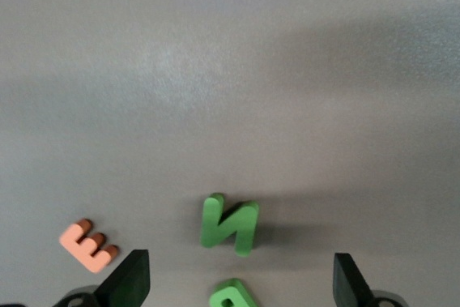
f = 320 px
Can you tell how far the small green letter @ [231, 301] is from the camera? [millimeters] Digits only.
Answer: 194
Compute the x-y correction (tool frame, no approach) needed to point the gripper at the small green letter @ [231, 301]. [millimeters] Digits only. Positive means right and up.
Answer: (-9, -35)
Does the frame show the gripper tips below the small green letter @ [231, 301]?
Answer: no
